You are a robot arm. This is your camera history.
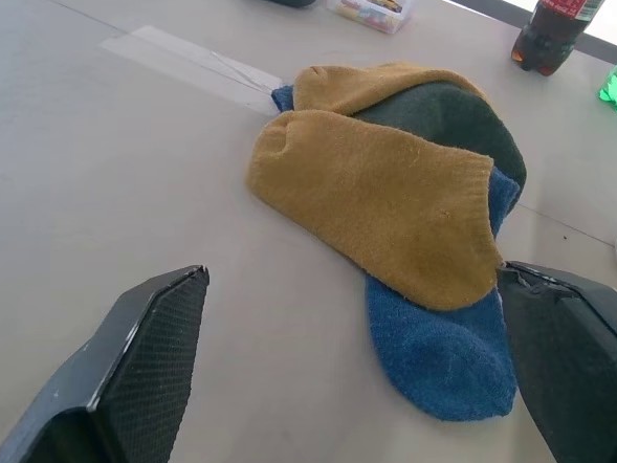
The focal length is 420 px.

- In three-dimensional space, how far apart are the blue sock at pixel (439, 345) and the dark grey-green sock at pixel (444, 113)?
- 15 centimetres
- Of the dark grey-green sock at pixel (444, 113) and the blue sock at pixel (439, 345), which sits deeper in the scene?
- the dark grey-green sock
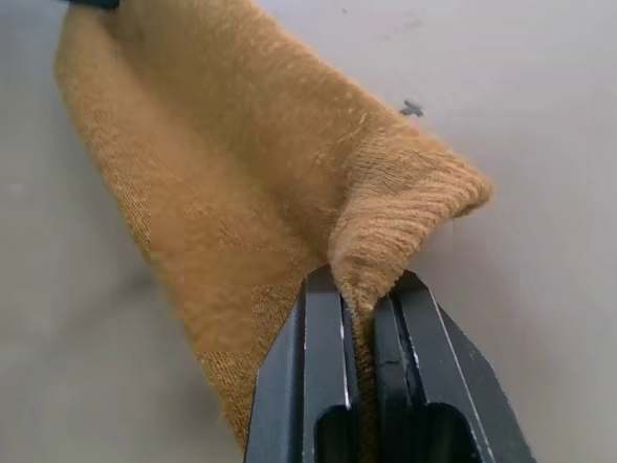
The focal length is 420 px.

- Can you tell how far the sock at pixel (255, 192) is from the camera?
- 11 centimetres
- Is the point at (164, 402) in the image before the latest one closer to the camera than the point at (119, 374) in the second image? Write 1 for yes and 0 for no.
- 1
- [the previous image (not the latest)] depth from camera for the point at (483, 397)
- 18 centimetres
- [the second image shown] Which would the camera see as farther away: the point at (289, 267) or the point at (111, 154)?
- the point at (111, 154)
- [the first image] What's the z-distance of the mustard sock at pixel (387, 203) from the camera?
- 23 centimetres
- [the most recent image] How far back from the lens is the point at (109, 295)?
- 11 centimetres
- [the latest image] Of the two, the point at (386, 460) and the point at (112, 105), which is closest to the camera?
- the point at (386, 460)
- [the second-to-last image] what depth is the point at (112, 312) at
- 7 centimetres
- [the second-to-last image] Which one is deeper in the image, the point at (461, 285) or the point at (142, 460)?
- the point at (461, 285)
